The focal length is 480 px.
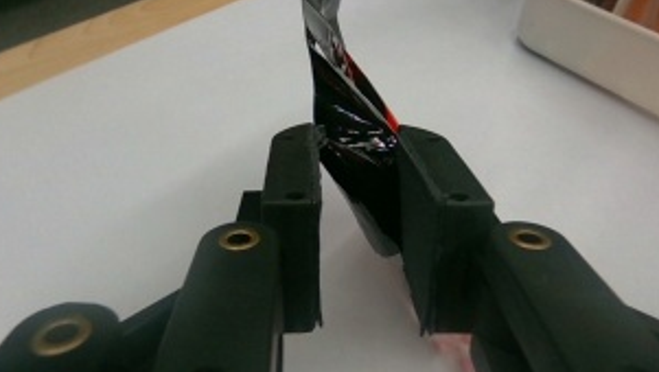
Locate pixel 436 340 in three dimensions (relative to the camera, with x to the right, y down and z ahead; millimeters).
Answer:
(45, 64, 198)

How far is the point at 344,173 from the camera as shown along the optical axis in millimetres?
128

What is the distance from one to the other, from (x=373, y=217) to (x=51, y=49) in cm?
29.5

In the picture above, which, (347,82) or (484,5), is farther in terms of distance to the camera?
(484,5)

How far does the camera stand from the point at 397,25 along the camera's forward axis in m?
0.34

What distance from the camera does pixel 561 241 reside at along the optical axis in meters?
0.08

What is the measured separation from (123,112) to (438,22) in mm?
227

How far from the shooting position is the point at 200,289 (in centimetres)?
6.7

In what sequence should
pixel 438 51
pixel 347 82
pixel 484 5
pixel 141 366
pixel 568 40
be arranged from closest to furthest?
pixel 141 366 → pixel 347 82 → pixel 568 40 → pixel 438 51 → pixel 484 5

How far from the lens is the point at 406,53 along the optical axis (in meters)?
0.32

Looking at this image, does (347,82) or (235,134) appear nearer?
(347,82)

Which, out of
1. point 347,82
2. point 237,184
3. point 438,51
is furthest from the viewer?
point 438,51

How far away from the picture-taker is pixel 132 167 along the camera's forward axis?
24.6 cm

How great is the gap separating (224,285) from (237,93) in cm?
23.4

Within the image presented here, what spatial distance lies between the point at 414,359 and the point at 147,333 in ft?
0.48

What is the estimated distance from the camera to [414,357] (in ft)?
0.63

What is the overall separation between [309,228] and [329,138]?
4.8cm

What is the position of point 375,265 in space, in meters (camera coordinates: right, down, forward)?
(0.021, 0.037, 0.218)

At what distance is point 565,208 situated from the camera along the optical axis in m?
0.25

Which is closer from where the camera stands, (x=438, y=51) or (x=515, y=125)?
(x=515, y=125)

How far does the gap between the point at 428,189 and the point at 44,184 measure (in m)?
0.22

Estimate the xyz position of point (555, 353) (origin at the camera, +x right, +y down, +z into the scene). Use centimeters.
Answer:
(2.7, 2.0, 5.7)

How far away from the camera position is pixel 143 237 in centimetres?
22.1
